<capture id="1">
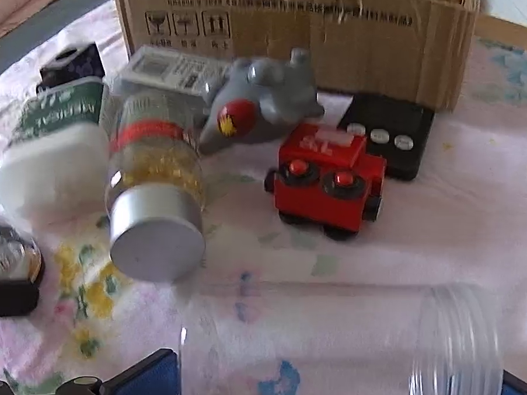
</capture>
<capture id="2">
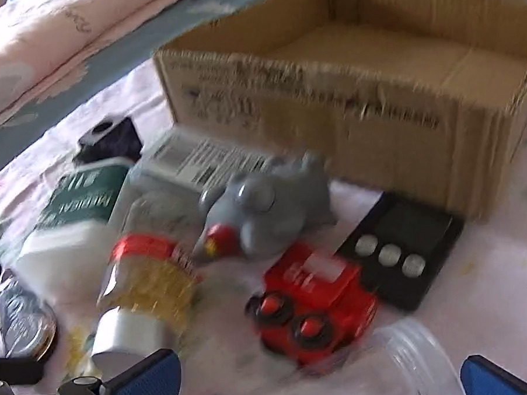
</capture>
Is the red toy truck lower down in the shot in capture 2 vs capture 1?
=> Yes
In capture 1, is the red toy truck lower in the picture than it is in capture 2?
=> No
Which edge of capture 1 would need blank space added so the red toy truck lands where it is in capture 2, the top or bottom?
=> Top
